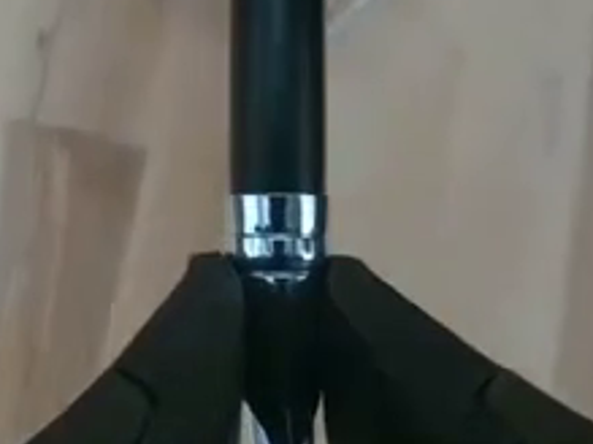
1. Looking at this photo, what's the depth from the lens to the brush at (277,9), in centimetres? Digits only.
10.5
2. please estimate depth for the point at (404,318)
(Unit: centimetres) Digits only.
9.0
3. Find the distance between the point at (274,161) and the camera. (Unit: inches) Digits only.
4.1
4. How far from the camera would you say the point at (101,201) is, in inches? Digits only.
9.6
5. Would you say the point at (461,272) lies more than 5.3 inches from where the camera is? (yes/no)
Yes.
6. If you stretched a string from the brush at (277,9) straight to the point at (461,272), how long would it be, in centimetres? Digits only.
18.0
